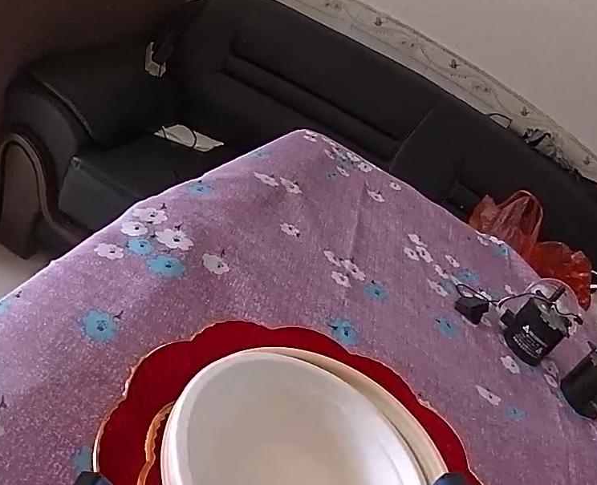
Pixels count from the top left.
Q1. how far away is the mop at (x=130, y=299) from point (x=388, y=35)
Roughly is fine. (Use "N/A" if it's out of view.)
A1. N/A

